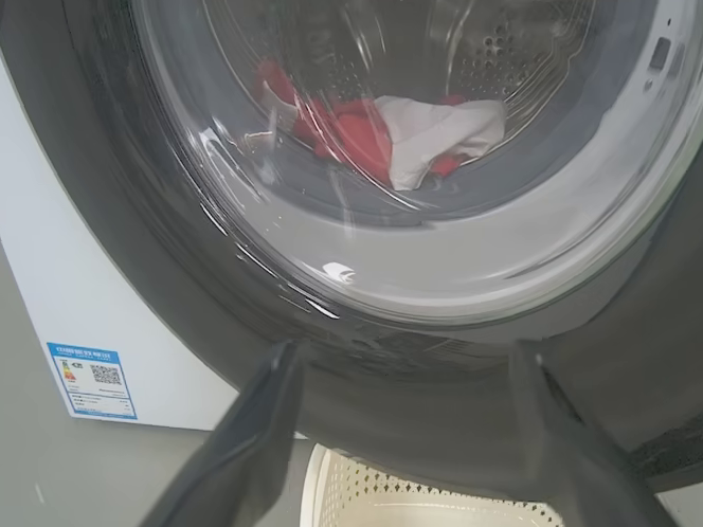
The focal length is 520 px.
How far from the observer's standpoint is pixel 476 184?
425 millimetres

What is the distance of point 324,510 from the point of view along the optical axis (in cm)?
45.0

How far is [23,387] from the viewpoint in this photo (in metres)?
0.658

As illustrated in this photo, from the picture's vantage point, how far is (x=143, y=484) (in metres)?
0.566

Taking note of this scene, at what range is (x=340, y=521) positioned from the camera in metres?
0.533

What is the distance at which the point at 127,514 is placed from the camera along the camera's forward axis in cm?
53.8

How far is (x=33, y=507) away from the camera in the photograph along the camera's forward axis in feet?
1.780

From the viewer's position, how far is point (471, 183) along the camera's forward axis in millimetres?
430

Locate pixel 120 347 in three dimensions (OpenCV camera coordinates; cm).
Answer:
(-22.6, 8.4, 52.7)

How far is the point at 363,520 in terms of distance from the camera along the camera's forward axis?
53.9 cm
